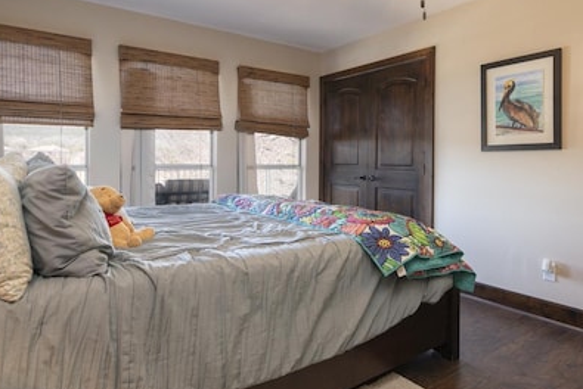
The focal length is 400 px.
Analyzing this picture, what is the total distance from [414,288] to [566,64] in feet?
6.42

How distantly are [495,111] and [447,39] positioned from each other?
838mm

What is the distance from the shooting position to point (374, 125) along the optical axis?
4.12 meters

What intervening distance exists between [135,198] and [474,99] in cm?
312

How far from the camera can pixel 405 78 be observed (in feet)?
12.3

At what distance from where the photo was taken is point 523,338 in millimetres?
2479

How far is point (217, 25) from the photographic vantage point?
13.1ft

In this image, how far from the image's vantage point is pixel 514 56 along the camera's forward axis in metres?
2.80

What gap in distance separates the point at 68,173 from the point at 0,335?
1.64 ft

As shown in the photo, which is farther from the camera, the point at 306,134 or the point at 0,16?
the point at 306,134

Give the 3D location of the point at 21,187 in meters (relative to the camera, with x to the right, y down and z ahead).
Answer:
(-0.86, -0.03, 1.40)

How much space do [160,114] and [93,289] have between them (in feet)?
9.02

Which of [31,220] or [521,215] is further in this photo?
[521,215]

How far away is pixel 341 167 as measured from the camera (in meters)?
4.59

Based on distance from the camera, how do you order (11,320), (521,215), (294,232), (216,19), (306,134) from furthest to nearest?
(306,134) → (216,19) → (521,215) → (294,232) → (11,320)

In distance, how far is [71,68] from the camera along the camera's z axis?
11.2 ft

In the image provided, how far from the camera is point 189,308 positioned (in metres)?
1.45

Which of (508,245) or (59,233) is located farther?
(508,245)

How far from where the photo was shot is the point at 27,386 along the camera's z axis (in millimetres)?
1229

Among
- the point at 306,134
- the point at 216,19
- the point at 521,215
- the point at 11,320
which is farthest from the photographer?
the point at 306,134

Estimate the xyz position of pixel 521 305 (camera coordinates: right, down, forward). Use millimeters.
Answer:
(1738, 828, 2905)

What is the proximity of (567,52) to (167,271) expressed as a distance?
2.85m

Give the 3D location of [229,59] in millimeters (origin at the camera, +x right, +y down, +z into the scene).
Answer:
(-631, -1434, 4173)
